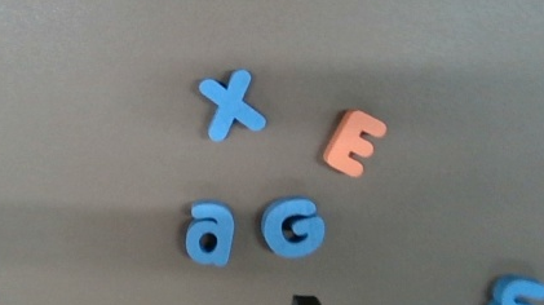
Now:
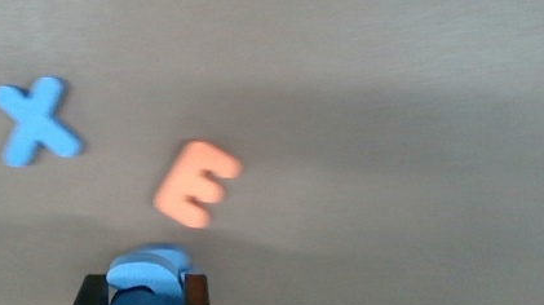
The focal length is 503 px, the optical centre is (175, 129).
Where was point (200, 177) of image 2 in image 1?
[357, 137]
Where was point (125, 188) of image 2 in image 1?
[298, 150]
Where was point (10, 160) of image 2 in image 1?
[213, 135]
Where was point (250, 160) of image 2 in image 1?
[391, 122]
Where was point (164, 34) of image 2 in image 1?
[325, 31]
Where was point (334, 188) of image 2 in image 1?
[454, 138]
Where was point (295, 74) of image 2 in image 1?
[423, 54]
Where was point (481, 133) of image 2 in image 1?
out of view
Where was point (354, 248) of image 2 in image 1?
[471, 183]
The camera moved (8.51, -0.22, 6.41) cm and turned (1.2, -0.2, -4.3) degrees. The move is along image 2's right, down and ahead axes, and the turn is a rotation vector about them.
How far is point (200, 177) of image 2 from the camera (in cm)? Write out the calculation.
In image 1: (357, 137)
Lens distortion: small
With the camera's turn undone = (357, 137) rotated by (-1.2, 0.2, 4.3) degrees = (358, 161)
Disparity in x = 358 - 200 = 158 px
Pixels from centre = 358 - 175 = 183 px
Depth = (focal length * move right - pixels from centre * move ahead) / disparity = (503 * 8.51 - 183 * 6.41) / 158 = (4280.53 - 1173.03) / 158 = 3107.5 / 158 = 19.7 cm
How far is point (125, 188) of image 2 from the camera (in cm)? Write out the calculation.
In image 1: (298, 150)
Lens distortion: small
With the camera's turn undone = (298, 150) rotated by (-1.2, 0.2, 4.3) degrees = (298, 170)
Disparity in x = 298 - 125 = 173 px
Pixels from centre = 298 - 175 = 123 px
Depth = (focal length * move right - pixels from centre * move ahead) / disparity = (503 * 8.51 - 123 * 6.41) / 173 = (4280.53 - 788.43) / 173 = 3492.1 / 173 = 20.2 cm
